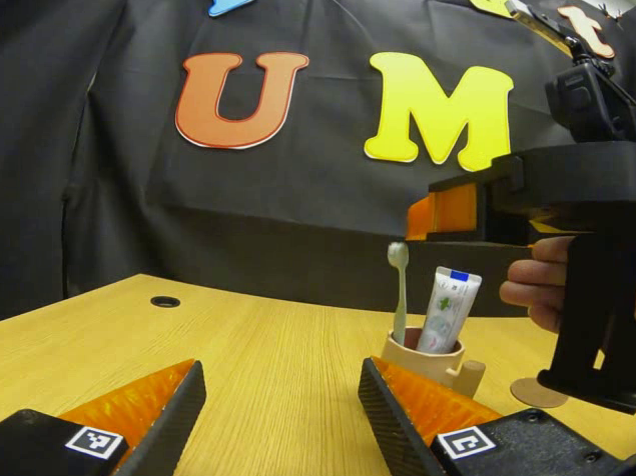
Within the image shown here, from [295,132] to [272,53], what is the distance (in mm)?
253

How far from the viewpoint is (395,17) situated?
1.978ft

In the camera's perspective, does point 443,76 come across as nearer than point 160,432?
No

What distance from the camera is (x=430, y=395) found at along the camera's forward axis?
0.106 meters

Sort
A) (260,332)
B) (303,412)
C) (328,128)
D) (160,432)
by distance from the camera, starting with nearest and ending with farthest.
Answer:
(160,432) → (303,412) → (260,332) → (328,128)

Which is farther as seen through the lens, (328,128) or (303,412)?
(328,128)

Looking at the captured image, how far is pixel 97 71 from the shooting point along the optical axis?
1.842 ft

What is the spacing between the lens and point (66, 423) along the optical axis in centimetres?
5.7

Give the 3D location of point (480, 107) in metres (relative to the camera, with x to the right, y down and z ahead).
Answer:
(0.370, -0.326, 0.595)

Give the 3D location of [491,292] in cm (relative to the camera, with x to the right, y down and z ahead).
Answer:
(39.4, 13.9, 64.1)

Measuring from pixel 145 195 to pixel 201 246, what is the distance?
7.37 inches

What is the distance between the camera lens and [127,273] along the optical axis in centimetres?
66.0

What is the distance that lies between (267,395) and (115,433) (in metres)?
0.248

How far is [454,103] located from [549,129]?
0.269m

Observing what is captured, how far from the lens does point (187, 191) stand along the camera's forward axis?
63.8 centimetres

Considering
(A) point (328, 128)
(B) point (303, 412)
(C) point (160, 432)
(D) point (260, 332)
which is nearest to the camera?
(C) point (160, 432)

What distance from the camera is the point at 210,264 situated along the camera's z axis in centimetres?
65.7

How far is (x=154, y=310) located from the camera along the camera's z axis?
0.454 m

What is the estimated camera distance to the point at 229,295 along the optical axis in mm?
616

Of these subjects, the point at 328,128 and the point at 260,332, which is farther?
the point at 328,128

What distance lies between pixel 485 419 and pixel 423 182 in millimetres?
596

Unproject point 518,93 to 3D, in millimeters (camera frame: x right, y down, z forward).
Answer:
(494, -388, 587)

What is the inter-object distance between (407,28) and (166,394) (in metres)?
0.865
